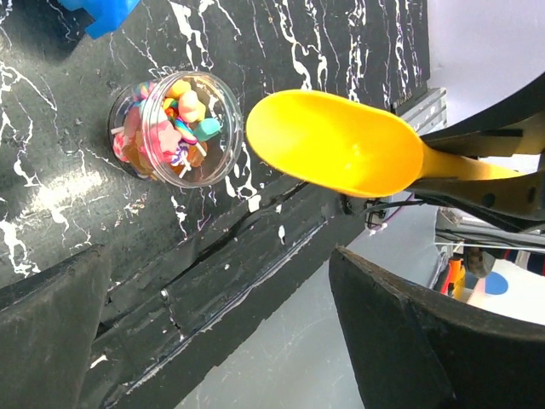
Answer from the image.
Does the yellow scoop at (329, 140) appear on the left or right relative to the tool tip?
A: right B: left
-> A: right
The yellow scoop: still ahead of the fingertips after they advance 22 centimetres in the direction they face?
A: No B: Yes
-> A: No
